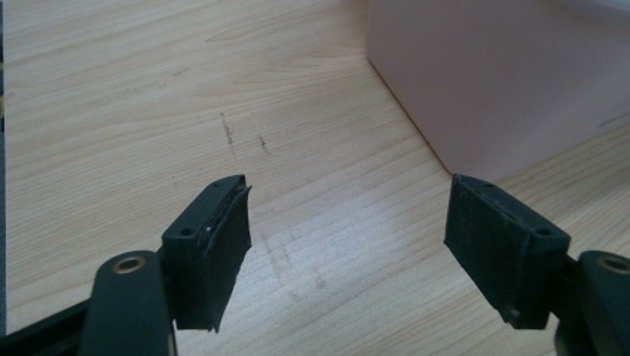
does the camera sit more than 12 cm from the spot at (369, 98)
Answer:
Yes
How far from the camera would you say the spot at (135, 15) is, in cm? No need to be exact.
Answer:
29 cm
what is distance of the spot at (174, 61) to the camera
In cm, please. No need to be exact.
Answer:
26 cm
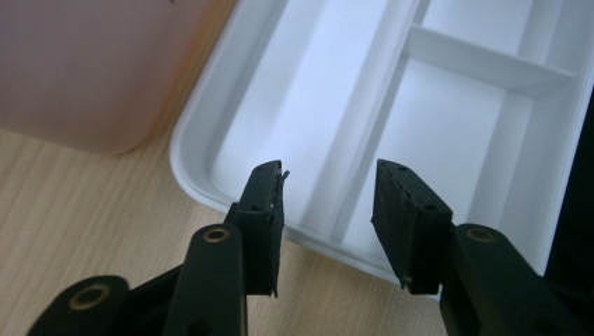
does the camera sit more than 9 cm from the spot at (499, 256)
Answer:
No
How far from the camera would you say the spot at (244, 42) is, in cm? No need to be exact.
Answer:
16 cm
what is distance of the spot at (509, 32) to the camera
In cm, please. No need to be exact.
Answer:
16 cm
